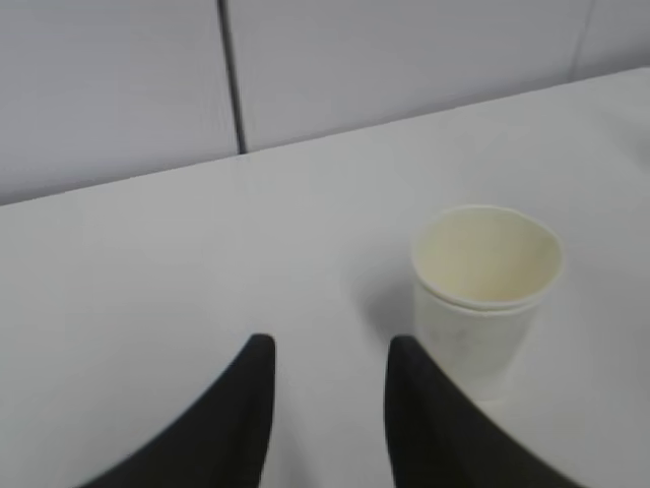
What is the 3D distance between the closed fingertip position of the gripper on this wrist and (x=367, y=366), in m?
0.166

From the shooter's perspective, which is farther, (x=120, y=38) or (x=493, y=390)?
(x=120, y=38)

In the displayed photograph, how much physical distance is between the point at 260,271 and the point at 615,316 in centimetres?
22.3

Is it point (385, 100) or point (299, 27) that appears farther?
point (385, 100)

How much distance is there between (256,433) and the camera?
0.312ft

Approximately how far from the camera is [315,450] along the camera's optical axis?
242 millimetres

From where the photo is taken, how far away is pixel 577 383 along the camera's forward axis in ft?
0.872

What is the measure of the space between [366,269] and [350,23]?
0.229 metres

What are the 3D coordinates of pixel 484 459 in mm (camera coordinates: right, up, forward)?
(23, -33, 72)

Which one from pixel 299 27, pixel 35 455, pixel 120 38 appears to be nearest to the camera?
pixel 35 455

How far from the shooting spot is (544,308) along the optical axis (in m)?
0.307

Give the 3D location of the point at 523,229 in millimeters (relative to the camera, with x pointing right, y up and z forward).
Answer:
(101, -1, 255)

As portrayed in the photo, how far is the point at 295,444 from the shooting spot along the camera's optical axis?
0.804ft

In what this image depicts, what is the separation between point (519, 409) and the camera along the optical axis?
256 mm

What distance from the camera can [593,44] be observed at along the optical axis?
0.572 metres

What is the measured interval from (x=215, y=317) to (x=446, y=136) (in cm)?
28.6

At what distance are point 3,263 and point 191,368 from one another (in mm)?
179

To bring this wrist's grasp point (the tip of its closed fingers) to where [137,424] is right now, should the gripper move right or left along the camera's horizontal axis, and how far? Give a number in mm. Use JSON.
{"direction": "left", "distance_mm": 98}

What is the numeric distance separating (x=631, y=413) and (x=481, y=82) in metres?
0.379

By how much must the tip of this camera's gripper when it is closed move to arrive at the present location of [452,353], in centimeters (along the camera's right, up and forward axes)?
(6.0, -3.0, 12.5)

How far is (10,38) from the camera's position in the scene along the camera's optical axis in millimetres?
358

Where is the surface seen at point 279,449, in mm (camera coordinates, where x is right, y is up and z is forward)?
(-22, -108, 244)

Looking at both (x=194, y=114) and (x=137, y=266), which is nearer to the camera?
(x=137, y=266)

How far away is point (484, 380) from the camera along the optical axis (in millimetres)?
262

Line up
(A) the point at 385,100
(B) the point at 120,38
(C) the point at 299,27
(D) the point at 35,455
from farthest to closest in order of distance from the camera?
(A) the point at 385,100
(C) the point at 299,27
(B) the point at 120,38
(D) the point at 35,455

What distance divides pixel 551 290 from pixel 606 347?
47mm

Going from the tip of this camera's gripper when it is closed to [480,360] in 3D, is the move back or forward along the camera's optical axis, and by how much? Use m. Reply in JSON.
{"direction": "forward", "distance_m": 0.125}
